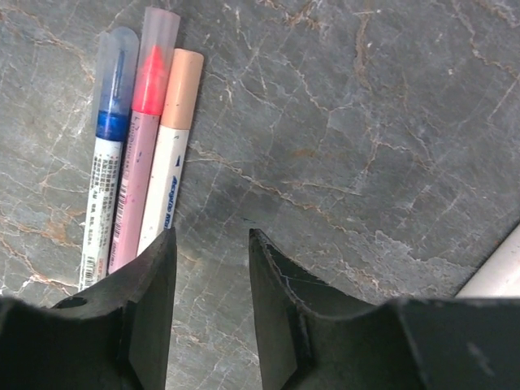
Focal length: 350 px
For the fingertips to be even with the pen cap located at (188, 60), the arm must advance 1.8 in.
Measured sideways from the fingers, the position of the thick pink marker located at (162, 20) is 0.8 in to the left.
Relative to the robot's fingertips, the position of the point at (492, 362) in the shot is lower.
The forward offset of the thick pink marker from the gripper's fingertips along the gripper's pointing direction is 2.2 in.
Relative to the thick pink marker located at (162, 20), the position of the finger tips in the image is lower.
